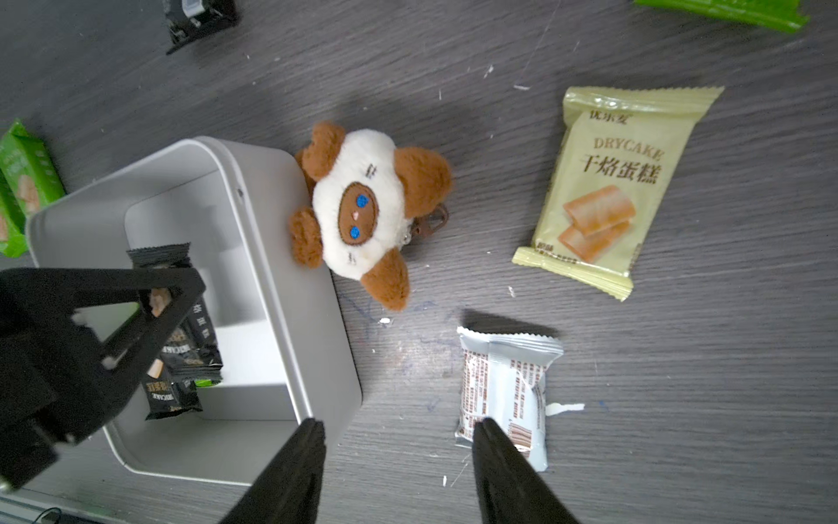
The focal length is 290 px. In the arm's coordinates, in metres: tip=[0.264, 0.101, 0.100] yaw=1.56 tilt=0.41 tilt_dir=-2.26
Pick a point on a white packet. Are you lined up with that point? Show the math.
White packet: at (503, 390)
Going straight down, the gripper lands at: (458, 320)
Offset right in the image ≈ 0.029 m
Offset up in the image ≈ -0.029 m
Image right, in the arm's axes = (cos(yaw), sin(yaw)) = (cos(1.56), sin(1.56)) = (0.011, 1.000)
Image up, in the arm's axes = (-sin(yaw), cos(yaw)) = (-1.000, 0.011)
Move = offset right × image right + offset up × image up = 0.029 × (0.011, 1.000) + (-0.029) × (-1.000, 0.011) = (0.029, 0.029) m
New position = tip + move = (0.264, 0.101) + (0.029, 0.029) = (0.293, 0.130) m
Distance to move = √(0.029² + 0.029²) = 0.041 m
Lined up (within 0.02 m)? 0.041 ≥ 0.02, so no
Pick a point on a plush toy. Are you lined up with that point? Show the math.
Plush toy: at (358, 205)
Going straight down, the gripper lands at: (458, 320)
Offset right in the image ≈ -0.045 m
Offset up in the image ≈ 0.066 m
Image right, in the arm's axes = (cos(yaw), sin(yaw)) = (cos(1.56), sin(1.56)) = (0.011, 1.000)
Image up, in the arm's axes = (-sin(yaw), cos(yaw)) = (-1.000, 0.011)
Move = offset right × image right + offset up × image up = -0.045 × (0.011, 1.000) + 0.066 × (-1.000, 0.011) = (-0.066, -0.044) m
New position = tip + move = (0.264, 0.101) + (-0.066, -0.044) = (0.198, 0.057) m
Distance to move = √((-0.066)² + (-0.044)²) = 0.079 m
Lined up (within 0.02 m)? 0.079 ≥ 0.02, so no
